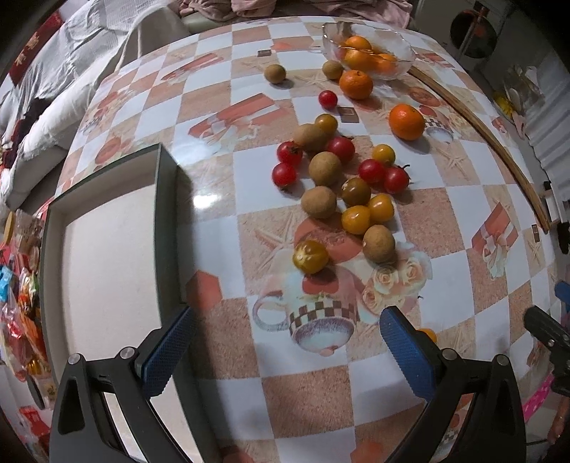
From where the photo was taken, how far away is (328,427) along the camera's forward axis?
0.126 metres

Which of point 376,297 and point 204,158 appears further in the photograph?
point 204,158

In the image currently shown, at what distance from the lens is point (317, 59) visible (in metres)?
0.218

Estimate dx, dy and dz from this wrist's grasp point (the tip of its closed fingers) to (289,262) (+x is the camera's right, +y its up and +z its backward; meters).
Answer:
(0.002, 0.021, -0.028)

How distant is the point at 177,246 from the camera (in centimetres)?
16.4

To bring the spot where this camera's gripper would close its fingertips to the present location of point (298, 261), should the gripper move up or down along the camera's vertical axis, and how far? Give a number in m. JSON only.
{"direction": "up", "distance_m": 0.023}

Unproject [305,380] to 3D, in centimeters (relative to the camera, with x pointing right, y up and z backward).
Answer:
(1.4, -10.0, -13.8)

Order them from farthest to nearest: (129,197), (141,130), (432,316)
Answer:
(141,130)
(129,197)
(432,316)

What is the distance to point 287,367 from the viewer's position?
0.141 m

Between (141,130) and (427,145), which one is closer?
(427,145)

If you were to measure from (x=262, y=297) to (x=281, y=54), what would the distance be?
0.311 meters

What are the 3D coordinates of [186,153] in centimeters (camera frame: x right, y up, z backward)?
(-9.8, 8.8, -18.6)

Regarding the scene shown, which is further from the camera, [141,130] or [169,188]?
[141,130]

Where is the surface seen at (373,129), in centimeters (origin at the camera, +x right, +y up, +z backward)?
(8.6, 11.3, -18.5)

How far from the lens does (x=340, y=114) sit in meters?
0.190

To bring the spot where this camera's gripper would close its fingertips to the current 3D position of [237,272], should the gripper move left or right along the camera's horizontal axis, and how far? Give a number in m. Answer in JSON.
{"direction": "left", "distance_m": 0.037}

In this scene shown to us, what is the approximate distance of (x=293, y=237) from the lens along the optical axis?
16.3 cm

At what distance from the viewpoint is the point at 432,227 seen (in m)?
0.160

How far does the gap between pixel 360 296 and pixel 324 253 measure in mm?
44

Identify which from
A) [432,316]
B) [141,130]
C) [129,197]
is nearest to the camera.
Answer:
[432,316]

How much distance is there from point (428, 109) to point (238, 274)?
0.287 meters

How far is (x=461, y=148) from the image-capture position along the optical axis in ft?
0.588

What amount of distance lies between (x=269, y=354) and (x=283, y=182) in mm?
127

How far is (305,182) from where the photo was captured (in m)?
0.173

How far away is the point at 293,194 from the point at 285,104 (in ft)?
0.355

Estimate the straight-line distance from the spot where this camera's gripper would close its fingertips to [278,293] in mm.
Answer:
24

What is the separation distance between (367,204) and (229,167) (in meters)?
0.119
